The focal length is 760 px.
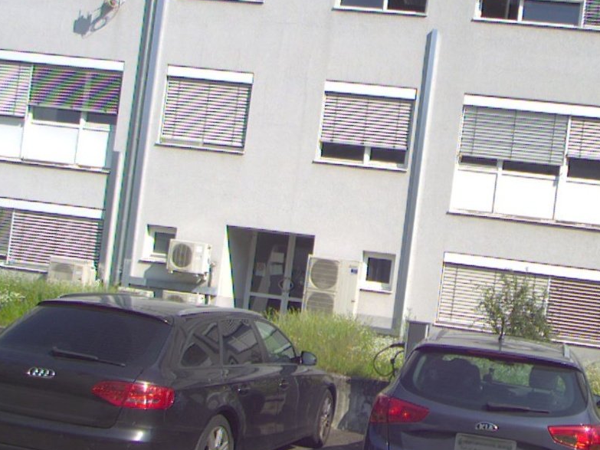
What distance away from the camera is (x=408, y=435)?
4588 millimetres

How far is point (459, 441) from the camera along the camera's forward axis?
177 inches

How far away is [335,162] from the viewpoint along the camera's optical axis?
52.2 ft

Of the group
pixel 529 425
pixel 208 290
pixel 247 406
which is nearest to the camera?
pixel 529 425

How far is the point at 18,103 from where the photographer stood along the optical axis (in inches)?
702

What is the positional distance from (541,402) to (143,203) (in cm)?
1305

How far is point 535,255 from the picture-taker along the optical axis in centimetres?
1445

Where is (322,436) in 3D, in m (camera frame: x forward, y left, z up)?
(8.15, -0.25, -2.23)

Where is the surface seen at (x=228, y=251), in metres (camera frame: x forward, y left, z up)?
(16.40, 1.46, -0.57)

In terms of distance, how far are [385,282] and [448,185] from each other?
229cm

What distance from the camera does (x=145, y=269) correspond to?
16535 mm

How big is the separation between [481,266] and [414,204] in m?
1.80

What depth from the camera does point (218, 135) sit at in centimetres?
1653

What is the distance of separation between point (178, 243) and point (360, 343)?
20.9 ft

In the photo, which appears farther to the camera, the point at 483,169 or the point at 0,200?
the point at 0,200

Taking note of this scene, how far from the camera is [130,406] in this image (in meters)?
5.06

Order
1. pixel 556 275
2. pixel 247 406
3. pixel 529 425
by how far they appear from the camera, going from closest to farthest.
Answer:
pixel 529 425, pixel 247 406, pixel 556 275

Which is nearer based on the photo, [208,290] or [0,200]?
[208,290]

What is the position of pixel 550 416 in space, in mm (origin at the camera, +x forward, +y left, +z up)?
(4354, -1519, -1112)

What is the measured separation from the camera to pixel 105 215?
55.5 ft

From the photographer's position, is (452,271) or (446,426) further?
(452,271)

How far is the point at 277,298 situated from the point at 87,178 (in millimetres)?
4680

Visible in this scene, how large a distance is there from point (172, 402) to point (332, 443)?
3.72 m
